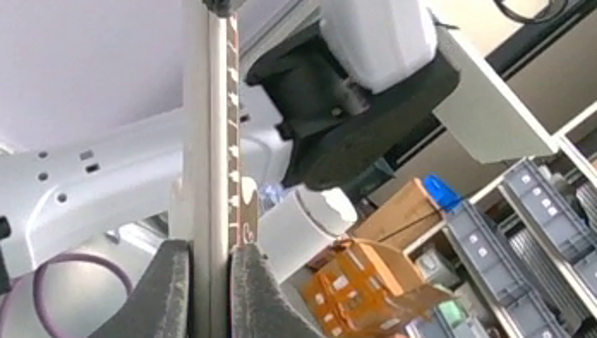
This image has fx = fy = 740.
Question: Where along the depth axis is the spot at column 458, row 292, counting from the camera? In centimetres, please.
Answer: Depth: 422 centimetres.

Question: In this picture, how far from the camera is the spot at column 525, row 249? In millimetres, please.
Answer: 4169 millimetres, roughly.

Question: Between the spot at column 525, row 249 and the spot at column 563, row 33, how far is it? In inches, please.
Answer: 49 inches or so.

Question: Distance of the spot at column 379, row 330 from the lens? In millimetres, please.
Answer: It's 3541 millimetres away.

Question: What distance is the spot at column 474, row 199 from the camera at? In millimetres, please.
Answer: 4373 millimetres.

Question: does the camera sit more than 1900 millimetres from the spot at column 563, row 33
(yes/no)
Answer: yes

